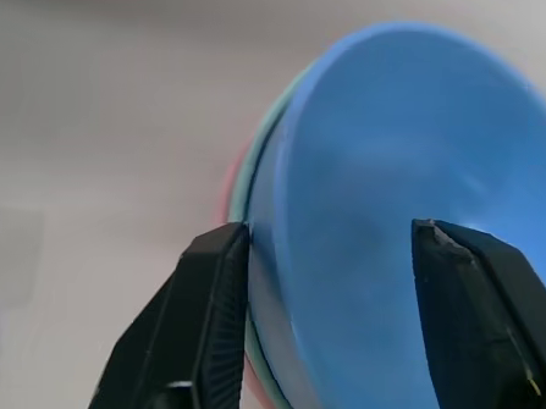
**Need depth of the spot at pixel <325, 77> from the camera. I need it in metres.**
The camera's distance to the spot at pixel <325, 77> comes out to 0.112 metres.

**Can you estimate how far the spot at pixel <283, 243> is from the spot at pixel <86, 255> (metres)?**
The spot at pixel <86, 255> and the spot at pixel <283, 243> are 0.125 metres apart.

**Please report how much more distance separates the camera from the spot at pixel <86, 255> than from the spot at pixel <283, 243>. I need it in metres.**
The difference in camera distance, the spot at pixel <86, 255> minus the spot at pixel <283, 243>, is 0.099 metres.

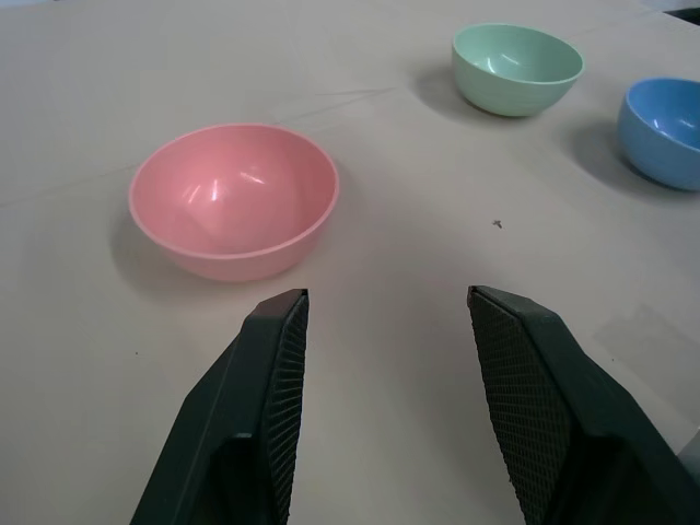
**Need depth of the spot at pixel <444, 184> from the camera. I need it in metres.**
The camera's distance to the spot at pixel <444, 184> comes out to 0.366 metres.

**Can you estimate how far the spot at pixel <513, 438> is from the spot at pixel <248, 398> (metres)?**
The spot at pixel <248, 398> and the spot at pixel <513, 438> are 0.048 metres apart.

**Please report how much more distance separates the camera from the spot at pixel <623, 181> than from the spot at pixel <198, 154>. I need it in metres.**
The difference in camera distance, the spot at pixel <623, 181> minus the spot at pixel <198, 154>, is 0.067 metres.

